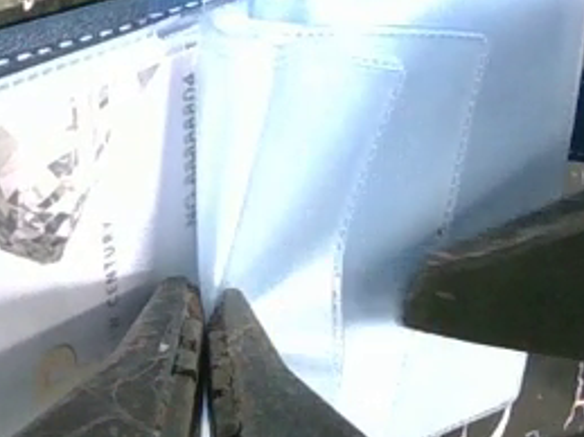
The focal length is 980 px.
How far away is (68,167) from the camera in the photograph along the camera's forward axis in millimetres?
125

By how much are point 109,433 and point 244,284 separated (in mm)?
67

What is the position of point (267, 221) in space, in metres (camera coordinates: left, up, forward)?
(0.004, 0.000, 0.149)

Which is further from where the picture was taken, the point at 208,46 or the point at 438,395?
the point at 438,395

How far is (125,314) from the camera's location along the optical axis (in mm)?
140

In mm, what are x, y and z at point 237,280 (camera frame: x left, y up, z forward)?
(9, -9, 150)

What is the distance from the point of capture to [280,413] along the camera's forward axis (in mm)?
92

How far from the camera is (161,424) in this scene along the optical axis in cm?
9.0

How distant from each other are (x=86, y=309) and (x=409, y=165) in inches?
2.31

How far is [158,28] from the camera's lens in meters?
0.129

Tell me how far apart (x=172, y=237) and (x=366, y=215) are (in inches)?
1.39

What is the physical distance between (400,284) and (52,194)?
69mm

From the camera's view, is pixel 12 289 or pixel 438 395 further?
pixel 438 395

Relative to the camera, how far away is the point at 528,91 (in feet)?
0.557

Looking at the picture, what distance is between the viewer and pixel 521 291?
0.164m

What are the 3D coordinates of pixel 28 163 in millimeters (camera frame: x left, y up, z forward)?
(33, 7, 121)

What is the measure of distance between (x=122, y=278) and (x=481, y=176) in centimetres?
6.8

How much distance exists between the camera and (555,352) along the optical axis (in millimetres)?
174

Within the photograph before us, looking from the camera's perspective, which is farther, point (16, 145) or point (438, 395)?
point (438, 395)

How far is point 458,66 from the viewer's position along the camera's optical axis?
0.159m
